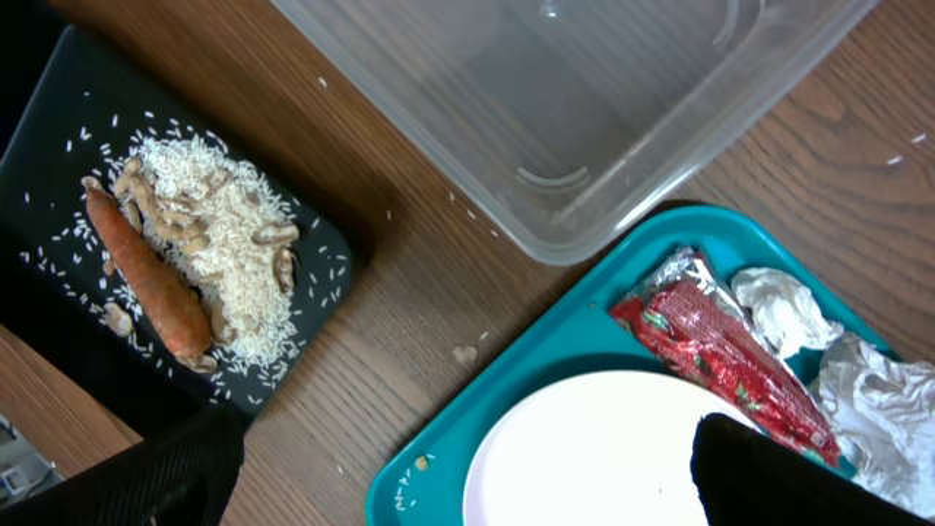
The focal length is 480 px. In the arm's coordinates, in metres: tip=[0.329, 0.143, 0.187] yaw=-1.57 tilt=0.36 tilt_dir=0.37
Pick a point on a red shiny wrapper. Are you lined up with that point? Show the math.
Red shiny wrapper: at (699, 338)
Going straight down, the gripper lands at: (511, 282)
Offset right in the image ≈ 0.098 m
Offset up in the image ≈ -0.021 m
Image right, in the arm's axes = (cos(yaw), sin(yaw)) = (cos(-1.57), sin(-1.57)) = (0.001, -1.000)
Image up, in the arm's axes = (-sin(yaw), cos(yaw)) = (1.000, 0.001)
Move = offset right × image right + offset up × image up = 0.098 × (0.001, -1.000) + (-0.021) × (1.000, 0.001) = (-0.021, -0.098) m
New position = tip + move = (0.329, 0.143) + (-0.021, -0.098) = (0.308, 0.045) m
Length of the move = √((-0.021)² + (-0.098)²) = 0.100 m
Lined up (within 0.02 m)? 0.100 ≥ 0.02, so no
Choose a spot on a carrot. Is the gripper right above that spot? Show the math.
Carrot: at (170, 306)
Going straight down, the gripper lands at: (511, 282)
Offset right in the image ≈ -0.205 m
Offset up in the image ≈ -0.017 m
Image right, in the arm's axes = (cos(yaw), sin(yaw)) = (cos(-1.57), sin(-1.57)) = (0.001, -1.000)
Image up, in the arm's axes = (-sin(yaw), cos(yaw)) = (1.000, 0.001)
Move = offset right × image right + offset up × image up = -0.205 × (0.001, -1.000) + (-0.017) × (1.000, 0.001) = (-0.017, 0.205) m
New position = tip + move = (0.329, 0.143) + (-0.017, 0.205) = (0.312, 0.348) m
Length of the move = √((-0.017)² + 0.205²) = 0.206 m
Lined up (within 0.02 m)? 0.206 ≥ 0.02, so no
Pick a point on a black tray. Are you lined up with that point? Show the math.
Black tray: at (92, 88)
Going straight down, the gripper lands at: (511, 282)
Offset right in the image ≈ -0.272 m
Offset up in the image ≈ 0.119 m
Image right, in the arm's axes = (cos(yaw), sin(yaw)) = (cos(-1.57), sin(-1.57)) = (0.001, -1.000)
Image up, in the arm's axes = (-sin(yaw), cos(yaw)) = (1.000, 0.001)
Move = offset right × image right + offset up × image up = -0.272 × (0.001, -1.000) + 0.119 × (1.000, 0.001) = (0.119, 0.272) m
New position = tip + move = (0.329, 0.143) + (0.119, 0.272) = (0.448, 0.415) m
Length of the move = √(0.119² + 0.272²) = 0.297 m
Lined up (within 0.02 m)? 0.297 ≥ 0.02, so no
